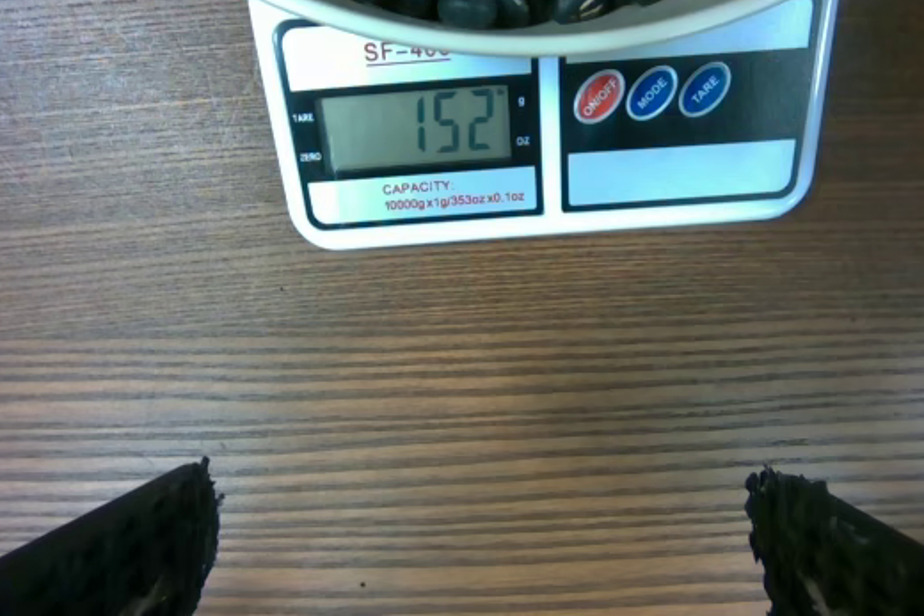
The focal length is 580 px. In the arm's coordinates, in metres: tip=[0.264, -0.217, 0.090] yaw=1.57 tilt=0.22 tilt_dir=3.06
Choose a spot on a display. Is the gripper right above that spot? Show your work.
Display: at (427, 126)
Going straight down, the gripper lands at: (489, 326)
Offset right in the picture ≈ -0.018 m
Offset up in the picture ≈ 0.064 m
Picture right, in the arm's axes = (cos(yaw), sin(yaw)) = (cos(1.57), sin(1.57)) = (0.001, 1.000)
Picture up, in the arm's axes = (-sin(yaw), cos(yaw)) = (-1.000, 0.001)
Move = offset right * picture right + offset up * picture up = -0.018 * (0.001, 1.000) + 0.064 * (-1.000, 0.001) = (-0.064, -0.018) m
Goal = tip + move = (0.264, -0.217) + (-0.064, -0.018) = (0.200, -0.235) m
Distance to move = sqrt((-0.064)^2 + (-0.018)^2) = 0.066 m
Lined up (within 0.02 m)? 0.066 >= 0.02, so no
